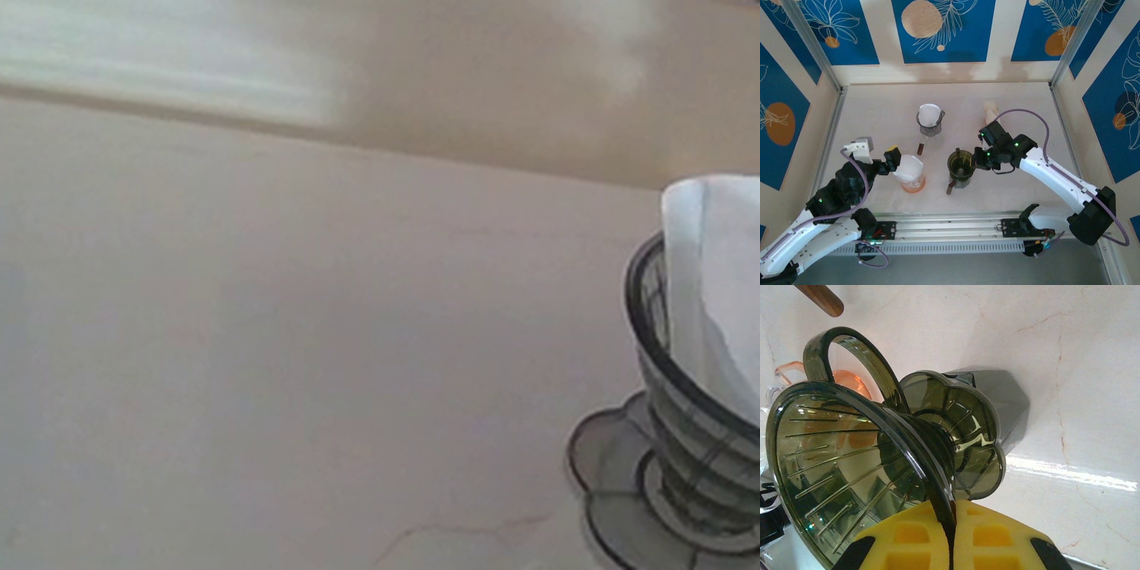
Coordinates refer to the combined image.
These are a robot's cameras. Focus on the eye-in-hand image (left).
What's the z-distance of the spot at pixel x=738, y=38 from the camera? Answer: 27.0in.
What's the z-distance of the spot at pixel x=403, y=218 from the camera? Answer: 25.4in.
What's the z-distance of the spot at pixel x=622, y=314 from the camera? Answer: 24.3in.
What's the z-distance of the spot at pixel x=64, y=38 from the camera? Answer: 26.2in.
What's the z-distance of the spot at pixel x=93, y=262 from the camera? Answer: 22.4in.
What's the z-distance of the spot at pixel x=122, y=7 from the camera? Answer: 25.9in.
